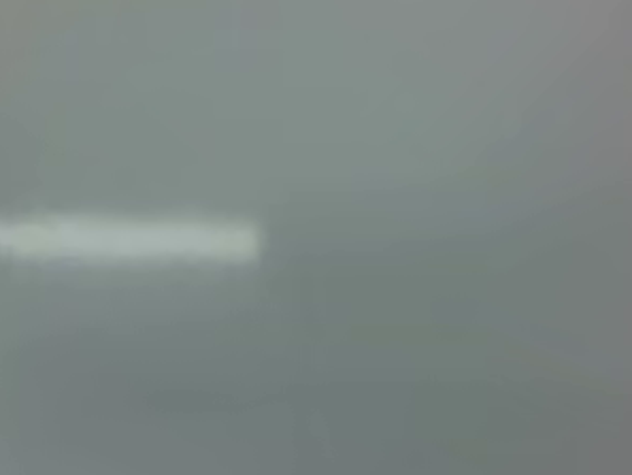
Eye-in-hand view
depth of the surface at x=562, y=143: 764 mm
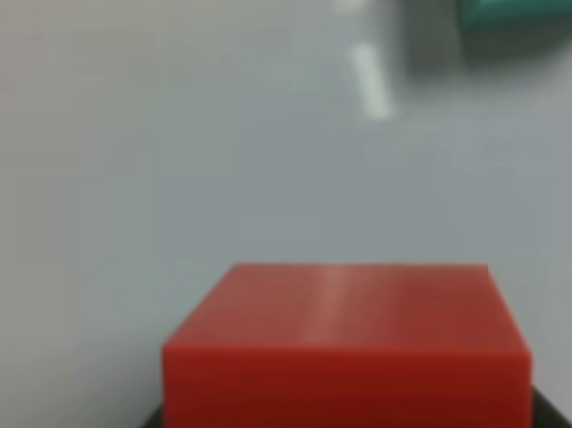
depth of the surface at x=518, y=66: 499 mm
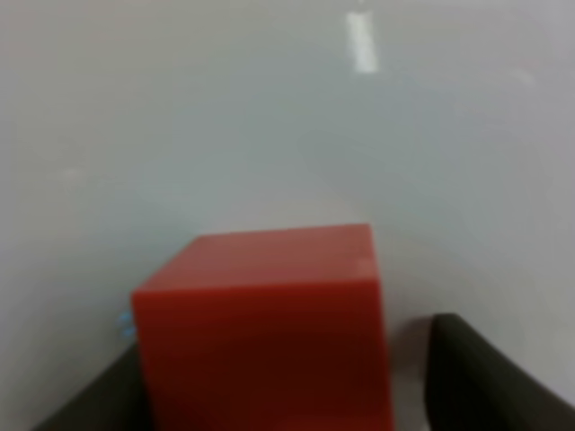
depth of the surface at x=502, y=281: 514 mm
